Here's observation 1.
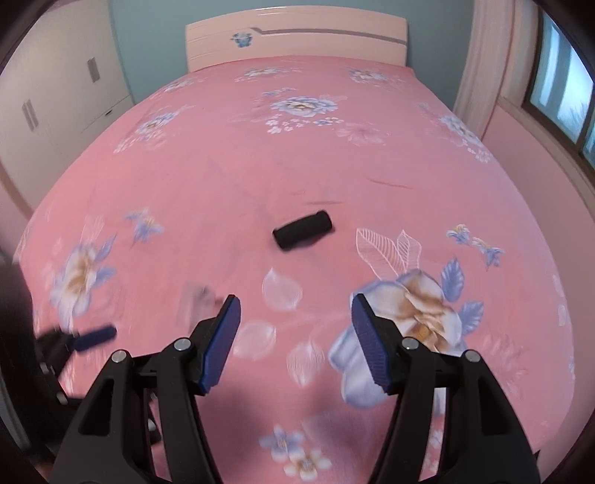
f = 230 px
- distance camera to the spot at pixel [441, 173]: 43 centimeters
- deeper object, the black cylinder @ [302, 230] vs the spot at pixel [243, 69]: the spot at pixel [243, 69]
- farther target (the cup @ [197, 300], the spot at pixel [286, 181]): the spot at pixel [286, 181]
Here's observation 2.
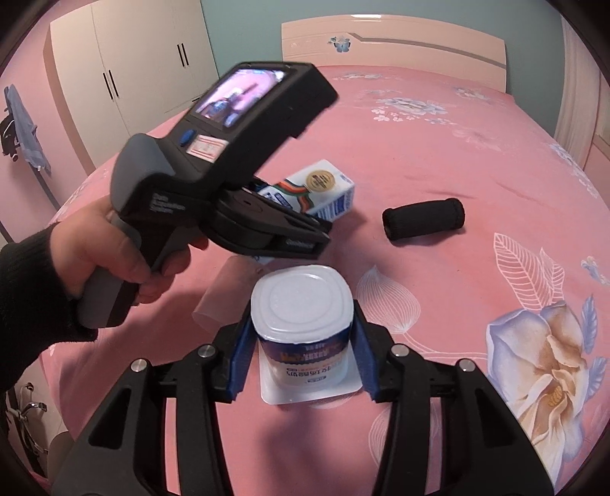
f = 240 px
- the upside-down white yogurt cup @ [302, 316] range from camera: 10 centimeters
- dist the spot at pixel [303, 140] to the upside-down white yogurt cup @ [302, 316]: 37 centimeters
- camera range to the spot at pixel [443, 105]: 54 centimeters
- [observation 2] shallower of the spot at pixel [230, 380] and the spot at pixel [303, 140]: the spot at pixel [230, 380]
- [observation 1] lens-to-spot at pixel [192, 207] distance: 39 centimeters
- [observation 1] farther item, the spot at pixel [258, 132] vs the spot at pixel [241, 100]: the spot at pixel [241, 100]
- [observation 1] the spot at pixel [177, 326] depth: 26 centimeters
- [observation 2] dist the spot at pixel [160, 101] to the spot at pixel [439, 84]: 216 centimeters
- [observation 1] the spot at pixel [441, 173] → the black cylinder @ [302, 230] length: 37 centimeters
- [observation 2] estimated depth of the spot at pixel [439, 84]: 84 centimeters
